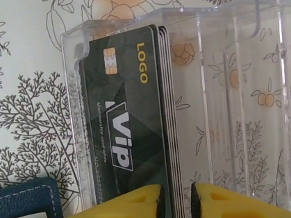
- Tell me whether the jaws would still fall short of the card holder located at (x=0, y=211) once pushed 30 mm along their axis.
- Nope
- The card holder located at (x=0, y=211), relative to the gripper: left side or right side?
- Easy: left.
